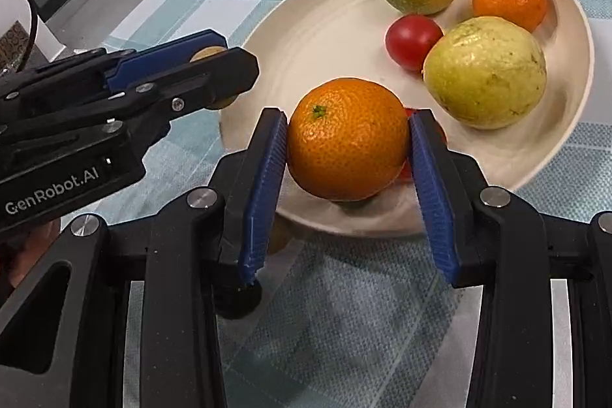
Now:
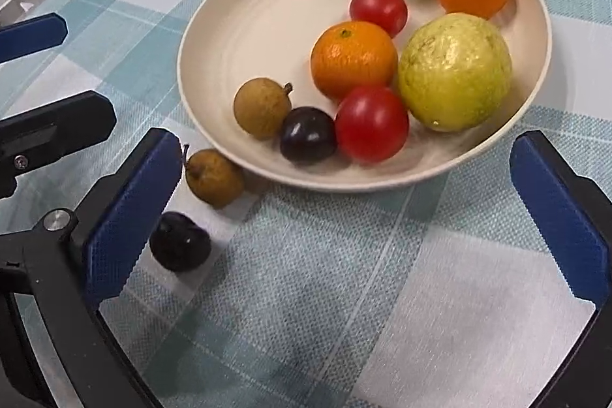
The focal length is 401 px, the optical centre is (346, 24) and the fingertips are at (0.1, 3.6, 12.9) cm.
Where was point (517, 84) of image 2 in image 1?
[562, 101]
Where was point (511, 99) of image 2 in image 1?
[557, 118]
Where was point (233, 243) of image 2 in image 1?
[281, 292]
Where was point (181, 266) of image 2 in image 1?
[231, 314]
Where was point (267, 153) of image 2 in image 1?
[312, 199]
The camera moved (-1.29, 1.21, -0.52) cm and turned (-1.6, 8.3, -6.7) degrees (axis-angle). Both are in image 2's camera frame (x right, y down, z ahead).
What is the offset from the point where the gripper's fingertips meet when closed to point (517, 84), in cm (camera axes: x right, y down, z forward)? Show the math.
In image 1: (562, 101)
Lens distortion: too large to triangulate
Depth ~ 17.5 cm
Right of the camera ~ 8.0 cm
Down from the camera ~ 2.8 cm
Offset = (right, down, depth) - fingertips = (8.0, 2.8, 17.5) - (0.1, 3.6, 12.9) = (7.9, -0.8, 4.6) cm
Is that point where the fingertips would close? no
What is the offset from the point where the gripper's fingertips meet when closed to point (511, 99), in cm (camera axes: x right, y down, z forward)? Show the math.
In image 1: (557, 118)
Lens distortion: too large to triangulate
Depth ~ 16.7 cm
Right of the camera ~ 7.4 cm
Down from the camera ~ 3.3 cm
Offset = (right, down, depth) - fingertips = (7.4, 3.3, 16.7) - (0.1, 3.6, 12.9) = (7.3, -0.3, 3.8) cm
Is that point where the fingertips would close? no
